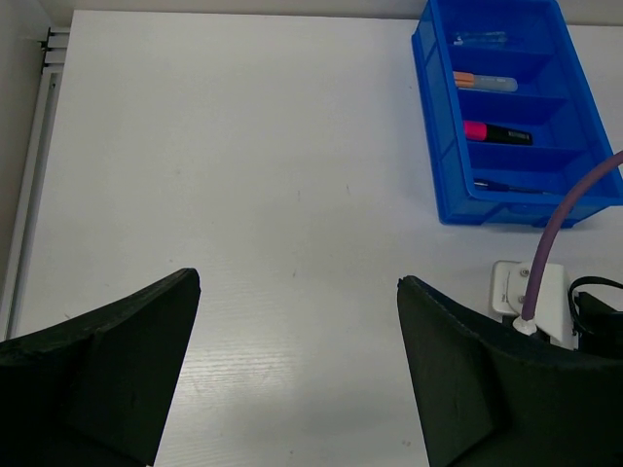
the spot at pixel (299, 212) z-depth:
47.4 cm
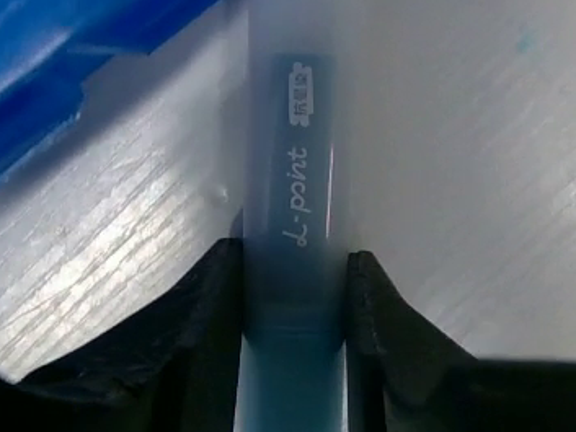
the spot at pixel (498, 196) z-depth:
15.3 cm
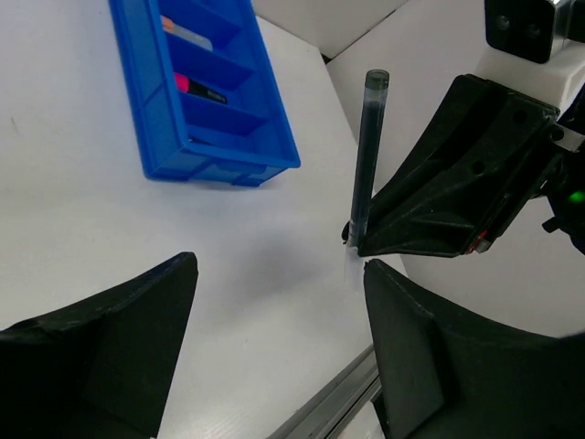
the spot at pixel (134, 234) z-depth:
37.4 cm
